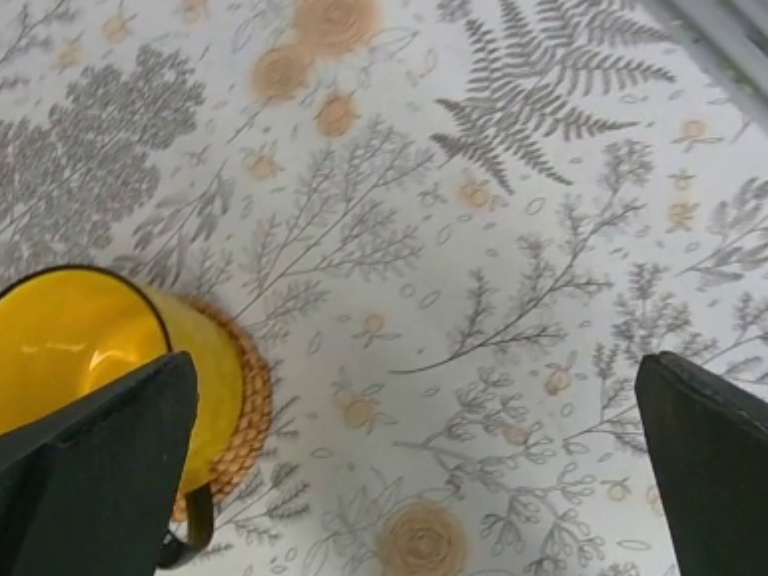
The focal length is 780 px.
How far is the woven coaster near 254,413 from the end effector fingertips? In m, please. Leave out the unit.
0.229
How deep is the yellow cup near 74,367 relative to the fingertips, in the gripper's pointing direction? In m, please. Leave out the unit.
0.113
